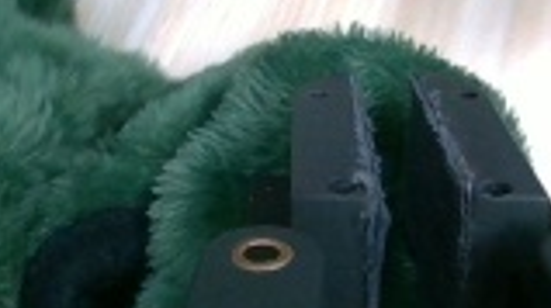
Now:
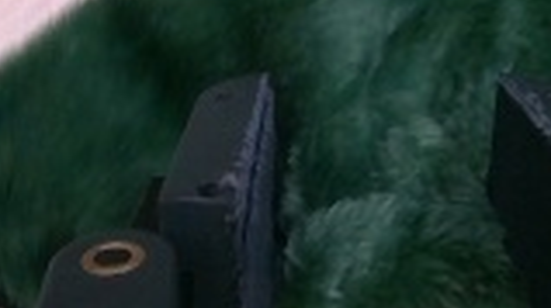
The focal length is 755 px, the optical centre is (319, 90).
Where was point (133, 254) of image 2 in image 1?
on the gripper
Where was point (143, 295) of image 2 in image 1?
on the gripper
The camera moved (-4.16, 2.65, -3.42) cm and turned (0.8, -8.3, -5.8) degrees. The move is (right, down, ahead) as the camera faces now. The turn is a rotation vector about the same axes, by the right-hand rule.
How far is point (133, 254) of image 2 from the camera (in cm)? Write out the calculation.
Match in image 1: it moves with the camera, so can't triangulate
Depth by eye ≈ 6.9 cm
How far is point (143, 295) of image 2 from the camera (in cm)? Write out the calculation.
Match in image 1: it moves with the camera, so can't triangulate
Depth by eye ≈ 6.3 cm
